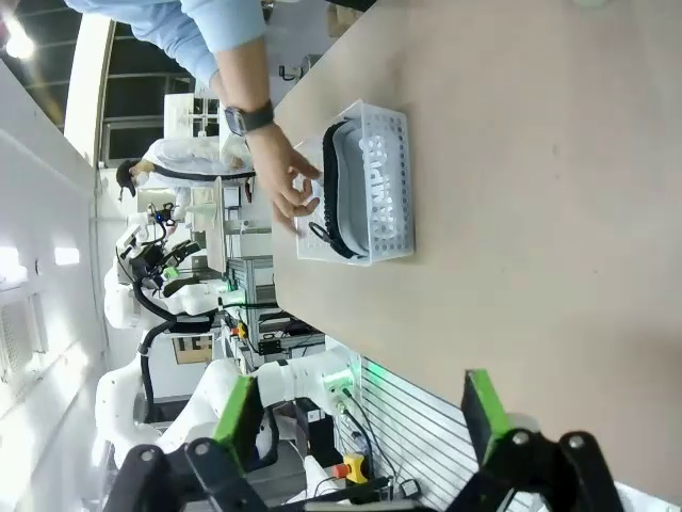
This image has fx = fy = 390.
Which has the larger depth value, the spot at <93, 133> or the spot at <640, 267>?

The spot at <93, 133>

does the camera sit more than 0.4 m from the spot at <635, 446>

No

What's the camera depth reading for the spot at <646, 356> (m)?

Around 0.23 m

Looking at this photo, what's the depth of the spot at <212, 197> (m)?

Around 2.51 m

